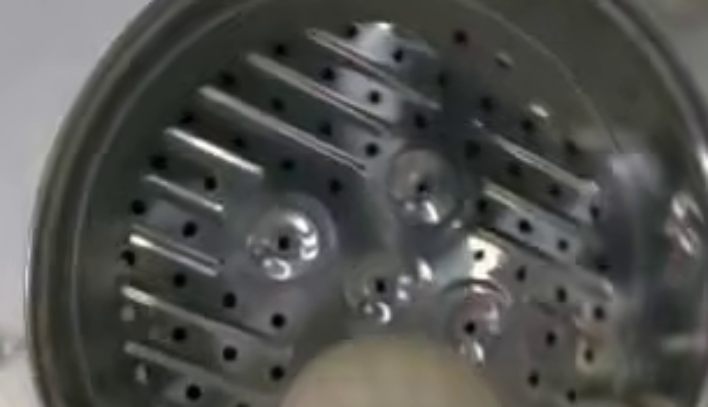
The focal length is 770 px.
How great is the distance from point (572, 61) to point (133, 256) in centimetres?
22.6

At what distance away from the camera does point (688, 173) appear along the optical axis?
0.349 metres

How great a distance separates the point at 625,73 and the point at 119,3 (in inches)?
11.94

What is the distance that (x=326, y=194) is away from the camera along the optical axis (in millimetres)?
364

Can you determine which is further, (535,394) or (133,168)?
(535,394)

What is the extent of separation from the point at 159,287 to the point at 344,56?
5.30 inches

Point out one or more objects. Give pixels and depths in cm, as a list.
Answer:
- perforated tray (377, 229): 37.0 cm

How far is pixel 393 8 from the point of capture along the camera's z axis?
1.207 feet

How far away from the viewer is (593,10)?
344 mm

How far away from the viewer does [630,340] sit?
0.383 metres

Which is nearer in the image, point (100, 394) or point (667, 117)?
point (100, 394)

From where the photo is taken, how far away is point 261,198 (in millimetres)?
356

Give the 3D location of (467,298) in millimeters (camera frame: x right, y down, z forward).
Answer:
(56, 48, 379)

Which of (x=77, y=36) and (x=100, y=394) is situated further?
(x=77, y=36)

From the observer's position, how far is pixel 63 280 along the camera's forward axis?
29.2 cm

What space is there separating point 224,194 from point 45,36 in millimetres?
204

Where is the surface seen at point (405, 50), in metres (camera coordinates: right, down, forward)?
(0.024, -0.071, 0.373)

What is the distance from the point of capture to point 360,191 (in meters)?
0.368
